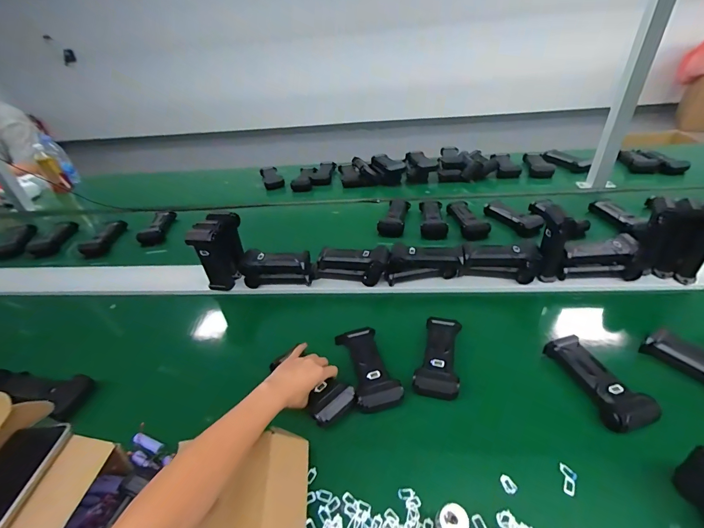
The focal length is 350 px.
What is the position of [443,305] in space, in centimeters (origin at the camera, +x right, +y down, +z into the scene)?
(20.9, 9.5, 79.2)

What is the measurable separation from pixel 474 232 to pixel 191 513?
2.752 ft

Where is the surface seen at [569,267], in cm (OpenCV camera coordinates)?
(45.3, 0.7, 72.3)

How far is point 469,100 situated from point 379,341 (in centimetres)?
129.9

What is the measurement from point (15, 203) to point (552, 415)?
2.166 m

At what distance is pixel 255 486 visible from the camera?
410mm

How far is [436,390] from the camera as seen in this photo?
0.547 metres

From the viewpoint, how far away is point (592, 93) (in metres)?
1.508

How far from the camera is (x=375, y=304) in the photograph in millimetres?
885

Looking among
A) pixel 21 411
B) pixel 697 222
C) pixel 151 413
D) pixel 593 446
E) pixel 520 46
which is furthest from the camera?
pixel 520 46

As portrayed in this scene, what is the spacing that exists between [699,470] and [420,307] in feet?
1.658

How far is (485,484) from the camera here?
44.1 cm

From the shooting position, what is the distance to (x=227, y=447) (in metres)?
0.385

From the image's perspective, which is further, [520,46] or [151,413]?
[520,46]

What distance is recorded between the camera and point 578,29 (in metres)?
1.397

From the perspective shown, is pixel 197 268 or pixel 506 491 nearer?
pixel 506 491

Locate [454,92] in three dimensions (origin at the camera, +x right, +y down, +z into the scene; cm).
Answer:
(46.9, -78.5, 158.1)

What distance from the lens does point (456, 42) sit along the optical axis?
1458 millimetres

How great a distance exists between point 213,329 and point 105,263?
2.170 feet

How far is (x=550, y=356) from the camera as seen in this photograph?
0.596 meters

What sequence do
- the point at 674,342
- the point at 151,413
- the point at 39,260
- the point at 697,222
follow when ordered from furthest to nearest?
1. the point at 39,260
2. the point at 151,413
3. the point at 697,222
4. the point at 674,342

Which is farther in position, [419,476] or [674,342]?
[674,342]

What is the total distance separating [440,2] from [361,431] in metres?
1.578
